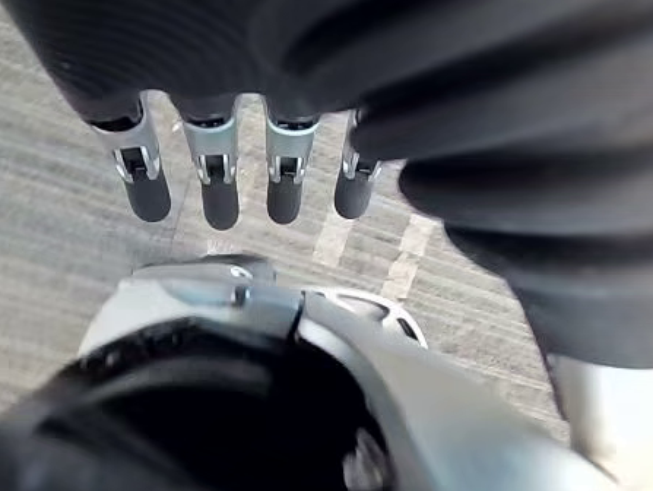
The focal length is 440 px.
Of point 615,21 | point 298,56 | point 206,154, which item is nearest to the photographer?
point 615,21

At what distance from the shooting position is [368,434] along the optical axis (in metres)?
0.073

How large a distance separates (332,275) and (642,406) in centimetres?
62.2

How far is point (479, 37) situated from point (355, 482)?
6.5 cm

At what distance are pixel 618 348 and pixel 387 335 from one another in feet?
0.121

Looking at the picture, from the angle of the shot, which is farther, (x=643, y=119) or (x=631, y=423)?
(x=631, y=423)

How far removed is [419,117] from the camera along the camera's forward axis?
63mm

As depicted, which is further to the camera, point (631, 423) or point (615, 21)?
point (631, 423)

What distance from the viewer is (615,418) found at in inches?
3.07

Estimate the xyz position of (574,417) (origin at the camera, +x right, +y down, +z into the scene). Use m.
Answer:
(0.044, 0.031, 0.082)

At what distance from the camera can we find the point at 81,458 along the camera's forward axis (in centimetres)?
5.6

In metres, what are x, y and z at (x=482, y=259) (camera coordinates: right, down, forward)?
(0.025, 0.002, 0.074)

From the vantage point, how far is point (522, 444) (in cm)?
6.9

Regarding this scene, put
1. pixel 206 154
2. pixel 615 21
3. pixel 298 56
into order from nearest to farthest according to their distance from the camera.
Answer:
pixel 615 21 → pixel 298 56 → pixel 206 154

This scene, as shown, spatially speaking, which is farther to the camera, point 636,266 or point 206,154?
point 206,154

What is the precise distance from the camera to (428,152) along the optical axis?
0.066 meters

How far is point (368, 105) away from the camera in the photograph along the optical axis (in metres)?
0.069

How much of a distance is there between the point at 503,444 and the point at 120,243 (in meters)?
0.640

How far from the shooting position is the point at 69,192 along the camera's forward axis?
598 mm

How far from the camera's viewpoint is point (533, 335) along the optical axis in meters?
0.081

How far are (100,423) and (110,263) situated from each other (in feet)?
2.044

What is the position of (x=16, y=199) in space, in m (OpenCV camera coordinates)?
(-0.427, -0.063, 0.589)
